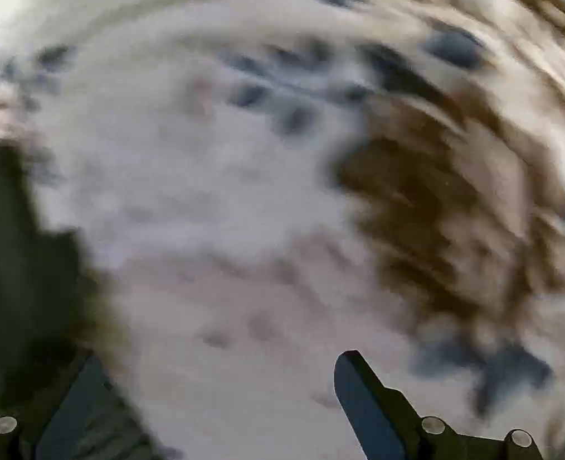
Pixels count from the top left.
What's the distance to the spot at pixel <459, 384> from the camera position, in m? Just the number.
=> 0.174
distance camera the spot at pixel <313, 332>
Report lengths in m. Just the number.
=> 0.196
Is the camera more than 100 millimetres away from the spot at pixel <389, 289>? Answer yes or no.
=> yes
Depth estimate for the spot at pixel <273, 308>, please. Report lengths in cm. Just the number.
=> 20.1
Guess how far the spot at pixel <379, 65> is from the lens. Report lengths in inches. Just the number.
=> 7.1
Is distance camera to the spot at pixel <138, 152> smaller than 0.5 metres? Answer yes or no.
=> yes
